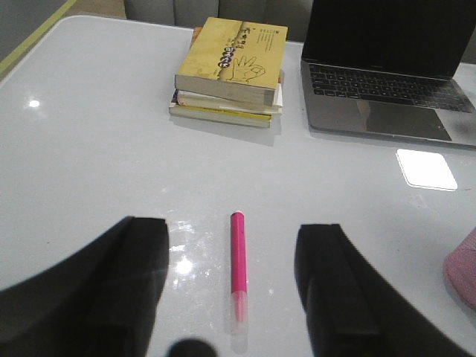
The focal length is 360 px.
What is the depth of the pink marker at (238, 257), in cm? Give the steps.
Actual size ≈ 12.4 cm
Endpoints: (237, 211), (240, 333)
Size in pixels = √((240 − 237)² + (333 − 211)²) = 122 px
Depth = focal length × actual size ÷ size in pixels = 360 × 12.4 ÷ 122 = 36.6 cm
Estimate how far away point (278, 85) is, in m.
0.569
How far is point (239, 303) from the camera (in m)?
0.342
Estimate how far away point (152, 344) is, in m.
0.317
